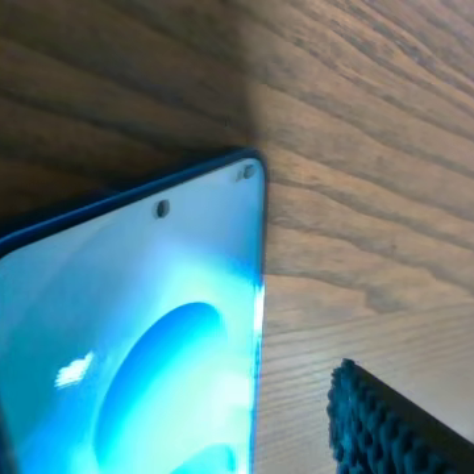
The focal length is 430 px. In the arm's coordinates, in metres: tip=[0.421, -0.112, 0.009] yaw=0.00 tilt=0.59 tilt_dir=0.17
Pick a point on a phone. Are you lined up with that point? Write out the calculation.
Phone: pixel (102, 291)
Where the gripper would land: (182, 388)
Offset right in the image ≈ -0.017 m
Offset up in the image ≈ 0.030 m
Image right, in the arm's axes = (cos(yaw), sin(yaw)) = (cos(0.00), sin(0.00)) = (1.000, 0.000)
Image up, in the arm's axes = (-sin(yaw), cos(yaw)) = (0.000, 1.000)
Move = offset right × image right + offset up × image up = -0.017 × (1.000, 0.000) + 0.030 × (0.000, 1.000) = (-0.017, 0.030) m
Target = tip + move = (0.421, -0.112) + (-0.017, 0.030) = (0.404, -0.082) m
Distance to move = √((-0.017)² + 0.030²) = 0.034 m
Lined up (within 0.02 m)? 0.034 ≥ 0.02, so no
